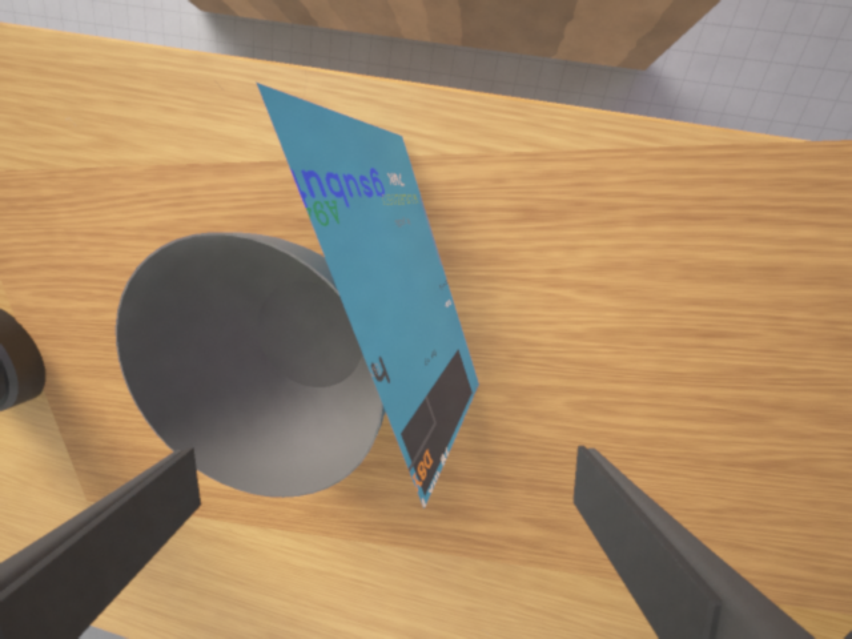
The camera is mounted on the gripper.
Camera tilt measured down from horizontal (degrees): 71 degrees
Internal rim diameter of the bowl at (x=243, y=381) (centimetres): 13.6 cm
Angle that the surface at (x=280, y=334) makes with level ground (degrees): 0 degrees
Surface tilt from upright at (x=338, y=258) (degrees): 14 degrees
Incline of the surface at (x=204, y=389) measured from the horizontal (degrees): 68 degrees
